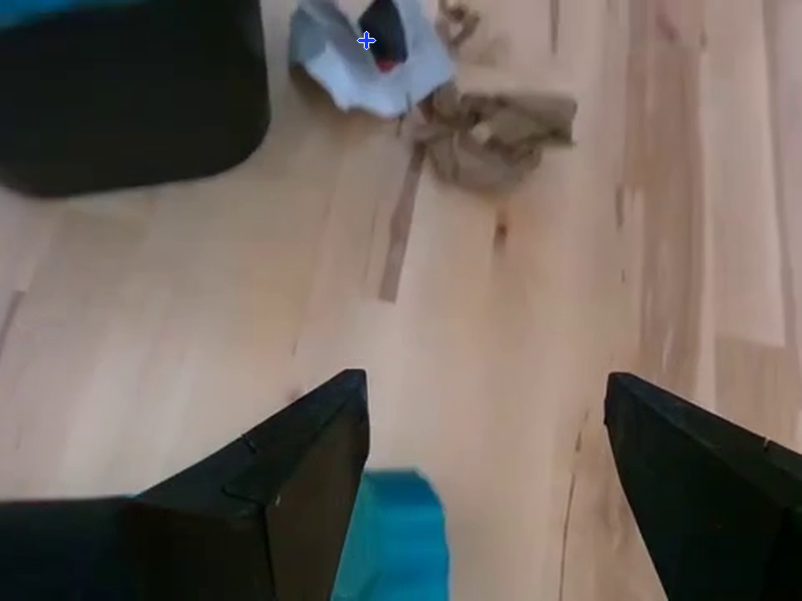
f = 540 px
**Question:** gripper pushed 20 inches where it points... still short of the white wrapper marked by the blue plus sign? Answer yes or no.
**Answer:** no

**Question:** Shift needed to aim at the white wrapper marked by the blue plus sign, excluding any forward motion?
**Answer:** 2.2 inches to the left and 3.7 inches up, roughly.

